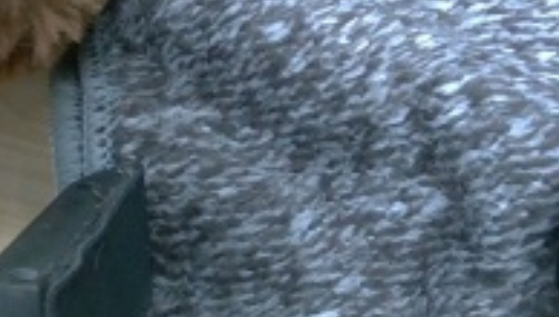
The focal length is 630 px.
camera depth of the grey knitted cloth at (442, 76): 3.7 inches
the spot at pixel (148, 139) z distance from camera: 3.8 inches
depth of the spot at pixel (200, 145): 3.8 inches
